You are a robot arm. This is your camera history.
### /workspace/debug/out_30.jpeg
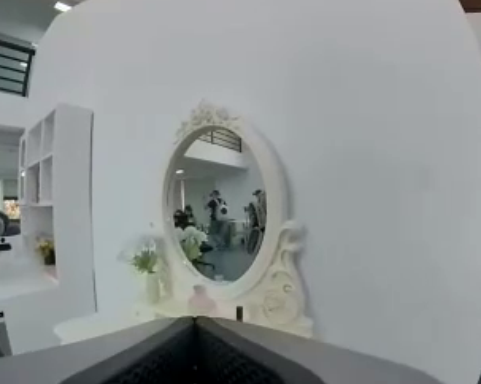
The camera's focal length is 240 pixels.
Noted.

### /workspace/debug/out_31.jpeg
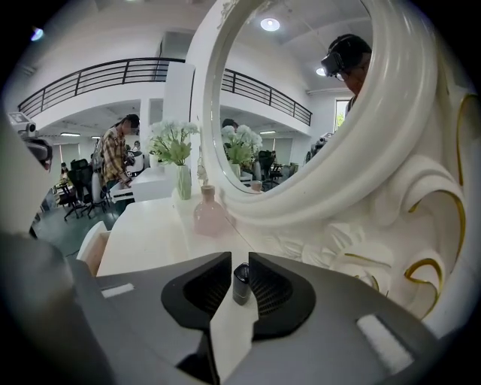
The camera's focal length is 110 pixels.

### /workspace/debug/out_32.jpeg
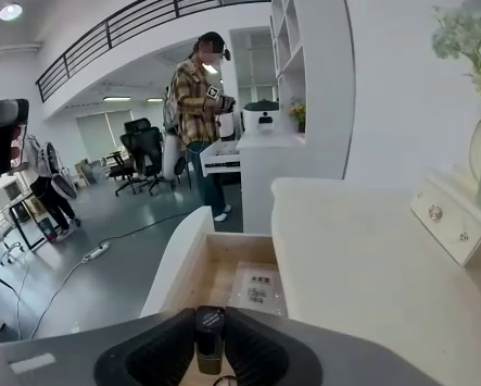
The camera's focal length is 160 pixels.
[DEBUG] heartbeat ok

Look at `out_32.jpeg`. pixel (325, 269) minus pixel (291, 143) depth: -75.3 cm
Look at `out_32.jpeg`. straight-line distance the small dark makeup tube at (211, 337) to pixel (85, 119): 596.7 cm
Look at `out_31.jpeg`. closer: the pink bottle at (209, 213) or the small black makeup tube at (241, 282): The small black makeup tube
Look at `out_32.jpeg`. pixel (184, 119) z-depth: 115.6 cm
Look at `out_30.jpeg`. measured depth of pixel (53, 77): 188.8 cm
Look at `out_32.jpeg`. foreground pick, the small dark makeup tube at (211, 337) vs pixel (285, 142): The small dark makeup tube at (211, 337)
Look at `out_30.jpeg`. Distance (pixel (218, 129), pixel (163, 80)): 45.2 cm
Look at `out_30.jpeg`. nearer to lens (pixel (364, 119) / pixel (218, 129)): Pixel (364, 119)
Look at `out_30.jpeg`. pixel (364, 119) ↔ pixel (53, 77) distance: 277.2 cm
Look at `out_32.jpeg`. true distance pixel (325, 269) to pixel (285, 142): 87.8 cm
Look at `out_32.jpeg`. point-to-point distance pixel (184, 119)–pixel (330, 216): 120.3 cm
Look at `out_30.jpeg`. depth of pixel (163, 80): 103.7 cm
